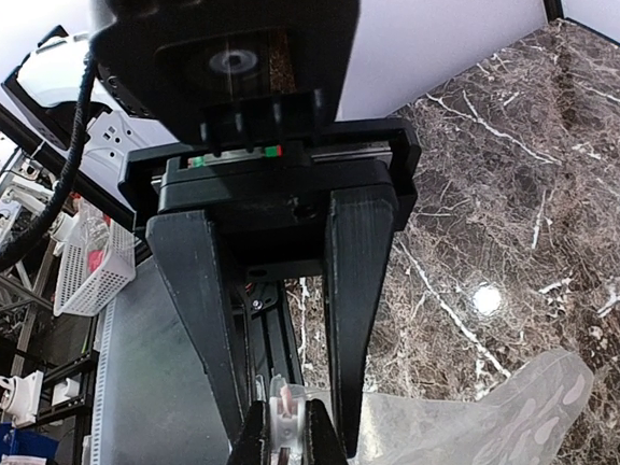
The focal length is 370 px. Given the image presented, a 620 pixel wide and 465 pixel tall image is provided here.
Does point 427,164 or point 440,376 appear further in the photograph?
point 427,164

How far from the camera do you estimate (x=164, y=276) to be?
9.9 cm

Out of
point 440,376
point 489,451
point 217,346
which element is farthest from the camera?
point 440,376

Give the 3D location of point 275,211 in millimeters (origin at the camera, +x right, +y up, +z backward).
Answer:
(-11, 6, -113)

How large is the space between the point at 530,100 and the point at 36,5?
2.625ft

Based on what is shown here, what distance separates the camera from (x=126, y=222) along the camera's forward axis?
0.72 meters

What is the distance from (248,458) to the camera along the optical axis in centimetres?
6.5

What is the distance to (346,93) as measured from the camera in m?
0.62

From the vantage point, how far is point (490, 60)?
574 mm

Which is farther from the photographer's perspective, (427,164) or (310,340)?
(427,164)

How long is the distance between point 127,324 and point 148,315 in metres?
0.08

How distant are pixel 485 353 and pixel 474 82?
45.7 centimetres

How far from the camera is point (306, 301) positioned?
0.51 metres

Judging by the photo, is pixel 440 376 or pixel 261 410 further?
pixel 440 376

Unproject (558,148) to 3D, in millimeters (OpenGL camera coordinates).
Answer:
(338, 112, -415)

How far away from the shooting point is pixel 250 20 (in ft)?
0.16

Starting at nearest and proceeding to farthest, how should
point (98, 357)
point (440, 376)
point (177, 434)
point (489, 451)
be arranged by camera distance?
1. point (489, 451)
2. point (440, 376)
3. point (177, 434)
4. point (98, 357)

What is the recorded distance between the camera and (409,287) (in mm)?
436

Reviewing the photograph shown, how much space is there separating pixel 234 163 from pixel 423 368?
34.4 centimetres

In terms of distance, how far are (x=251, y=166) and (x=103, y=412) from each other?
729 millimetres

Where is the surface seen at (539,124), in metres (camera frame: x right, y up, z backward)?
(0.336, 0.154, -0.451)

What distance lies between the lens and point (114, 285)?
30.25 inches

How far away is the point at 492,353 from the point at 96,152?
1.634 ft
